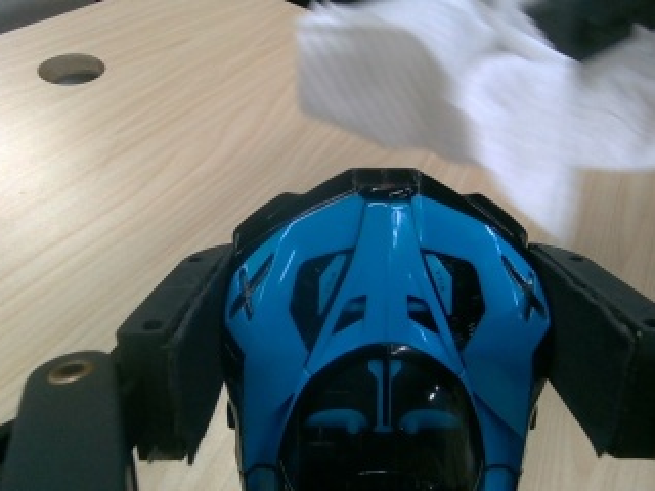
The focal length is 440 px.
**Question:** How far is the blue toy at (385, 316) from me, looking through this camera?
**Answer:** 0.074 m

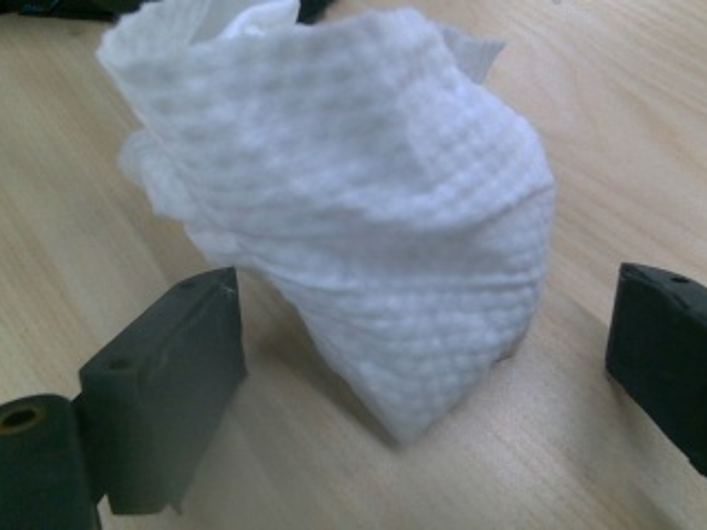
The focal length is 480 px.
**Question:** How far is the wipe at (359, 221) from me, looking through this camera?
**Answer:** 0.074 m

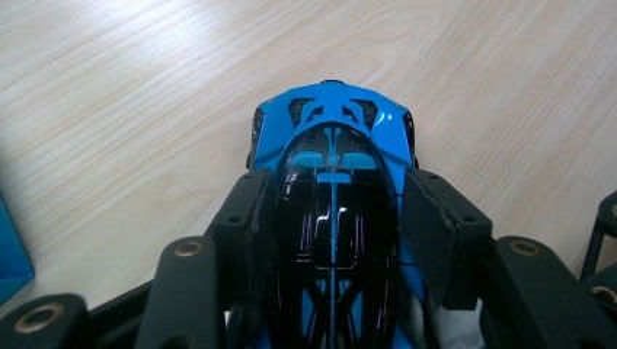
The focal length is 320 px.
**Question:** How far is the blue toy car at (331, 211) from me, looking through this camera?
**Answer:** 0.088 m

